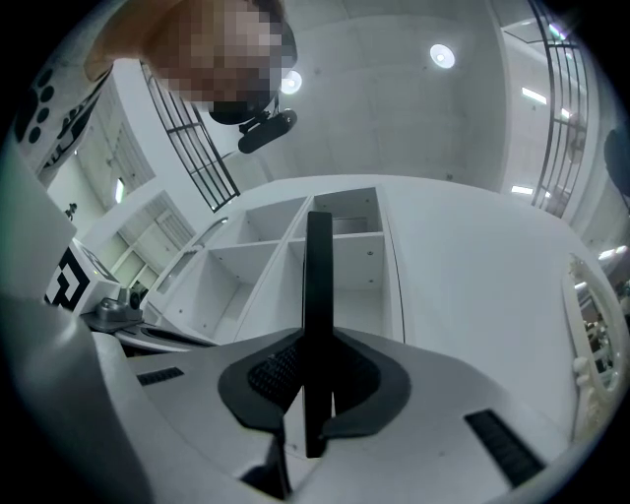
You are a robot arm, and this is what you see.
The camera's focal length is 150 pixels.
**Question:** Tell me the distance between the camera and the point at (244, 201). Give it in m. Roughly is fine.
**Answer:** Around 2.22 m

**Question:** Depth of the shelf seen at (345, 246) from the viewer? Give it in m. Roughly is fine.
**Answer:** Around 0.40 m

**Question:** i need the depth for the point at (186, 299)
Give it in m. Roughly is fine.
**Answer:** Around 0.48 m

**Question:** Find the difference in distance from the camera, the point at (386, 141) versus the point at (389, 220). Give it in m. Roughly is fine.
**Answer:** Around 1.85 m

